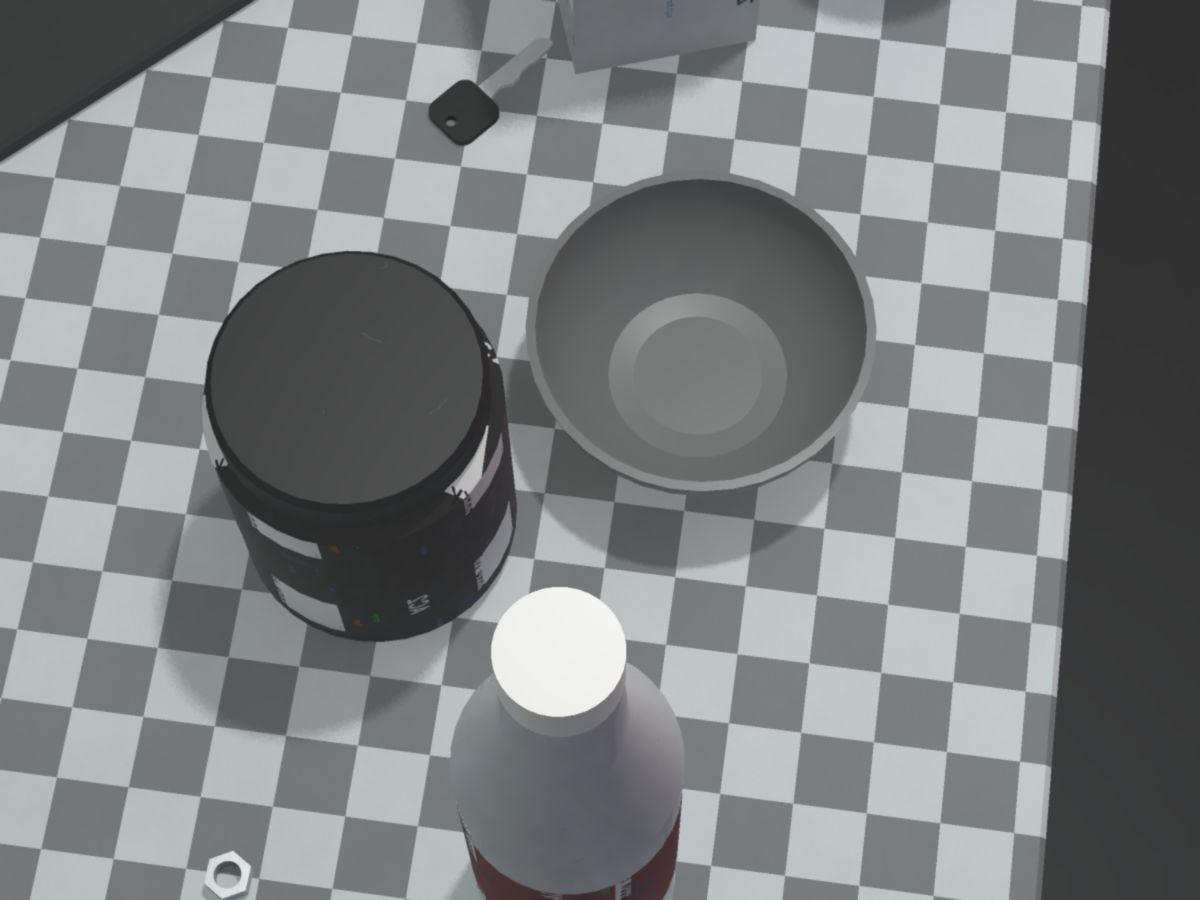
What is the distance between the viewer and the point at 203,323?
0.861 metres

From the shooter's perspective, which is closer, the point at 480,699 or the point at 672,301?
the point at 480,699

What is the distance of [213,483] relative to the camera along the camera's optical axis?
2.758 ft

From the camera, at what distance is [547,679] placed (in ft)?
1.888

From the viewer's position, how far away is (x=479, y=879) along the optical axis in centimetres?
72.7

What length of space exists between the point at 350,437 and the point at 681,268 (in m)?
0.174

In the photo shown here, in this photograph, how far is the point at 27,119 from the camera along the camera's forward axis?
0.879 metres

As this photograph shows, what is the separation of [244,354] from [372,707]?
13.8 centimetres

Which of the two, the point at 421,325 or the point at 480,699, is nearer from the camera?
the point at 480,699

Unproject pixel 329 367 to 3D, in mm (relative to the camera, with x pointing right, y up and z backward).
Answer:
(-76, 23, -730)

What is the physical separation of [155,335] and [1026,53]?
0.312m

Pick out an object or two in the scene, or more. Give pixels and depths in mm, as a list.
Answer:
- bottle (568, 761): 607 mm
- key (478, 100): 888 mm

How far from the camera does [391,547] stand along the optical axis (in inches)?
29.00

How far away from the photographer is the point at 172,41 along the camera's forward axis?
35.10 inches

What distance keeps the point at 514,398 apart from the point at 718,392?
2.62 inches

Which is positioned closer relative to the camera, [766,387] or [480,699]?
[480,699]

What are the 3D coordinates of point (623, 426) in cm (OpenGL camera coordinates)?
(0.8, 0.8, -84.0)

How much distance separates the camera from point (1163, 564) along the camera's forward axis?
5.778 feet
